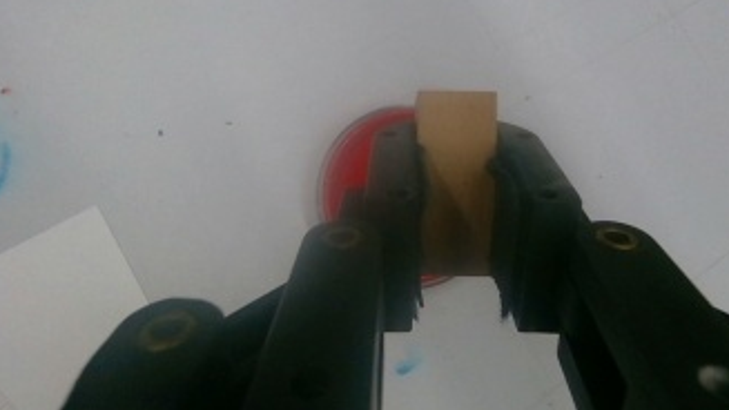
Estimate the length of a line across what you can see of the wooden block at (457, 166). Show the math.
True size ~ 3.6 cm
Endpoints: (457, 92), (457, 272)
Size in the image = 272 - 92 = 180 px
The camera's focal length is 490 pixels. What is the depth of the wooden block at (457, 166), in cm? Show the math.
Distance = focal length * true size / size in the image = 490 * 3.6 / 180 = 9.8 cm
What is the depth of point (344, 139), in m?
0.21
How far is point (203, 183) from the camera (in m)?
0.21
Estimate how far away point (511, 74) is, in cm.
24.5
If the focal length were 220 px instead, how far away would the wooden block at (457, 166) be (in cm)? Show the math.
Distance = focal length * true size / size in the image = 220 * 3.6 / 180 = 4.4 cm
